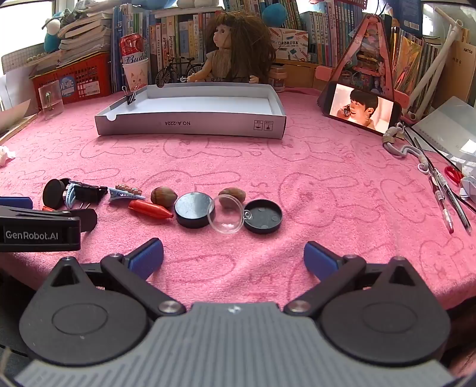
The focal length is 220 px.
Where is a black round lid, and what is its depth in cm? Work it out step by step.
Position in the image: (263, 219)
Endpoints: (244, 216), (282, 217)
Span in pixels = √((282 - 244)² + (217 - 216)²) = 38 px
True span ≈ 3.2 cm
Depth = focal length × true span / span in pixels = 220 × 3.2 / 38 = 18.5 cm
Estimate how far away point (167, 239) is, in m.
0.166
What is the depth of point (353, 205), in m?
0.201
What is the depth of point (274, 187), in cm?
22.1
